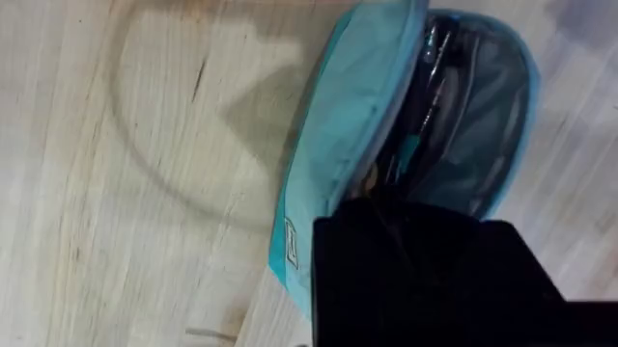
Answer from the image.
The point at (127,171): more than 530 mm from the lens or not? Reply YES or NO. NO
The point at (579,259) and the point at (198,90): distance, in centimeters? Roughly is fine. 36
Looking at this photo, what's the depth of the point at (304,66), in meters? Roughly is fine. 0.25
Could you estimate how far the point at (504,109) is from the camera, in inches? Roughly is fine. 8
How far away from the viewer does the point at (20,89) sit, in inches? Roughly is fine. 10
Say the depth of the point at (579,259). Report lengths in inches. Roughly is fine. 12
